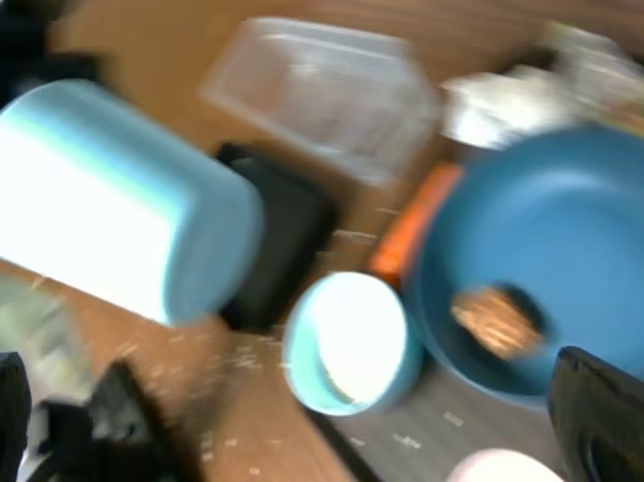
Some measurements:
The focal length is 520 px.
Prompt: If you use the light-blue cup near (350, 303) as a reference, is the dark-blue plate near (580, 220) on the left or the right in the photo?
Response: right

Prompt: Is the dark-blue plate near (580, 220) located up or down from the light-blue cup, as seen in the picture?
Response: up

